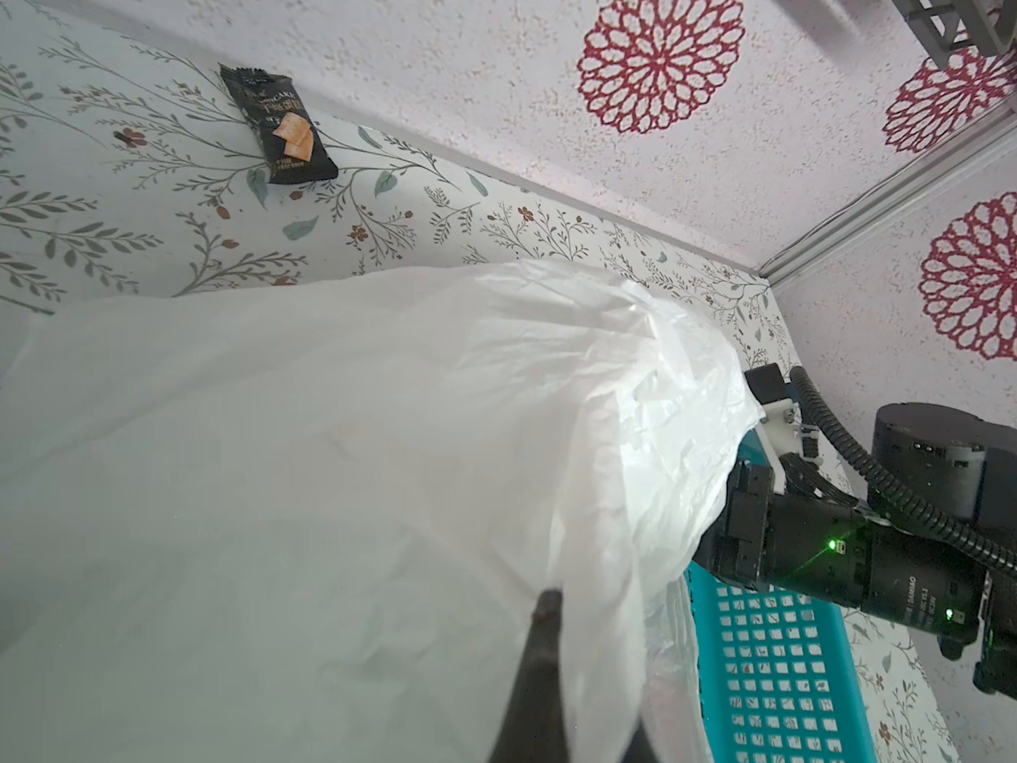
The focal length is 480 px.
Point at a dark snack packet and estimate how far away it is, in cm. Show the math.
Pixel: (265, 95)
Edges: (256, 131), (304, 109)
Size in the image = sqrt((304 - 256)^2 + (131 - 109)^2) = 53 px
True size: about 3.7 cm
Depth = focal length * true size / size in the image = 480 * 3.7 / 53 = 33.5 cm
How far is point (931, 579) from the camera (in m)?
0.260
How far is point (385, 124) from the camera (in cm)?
46.5
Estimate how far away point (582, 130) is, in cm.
56.1
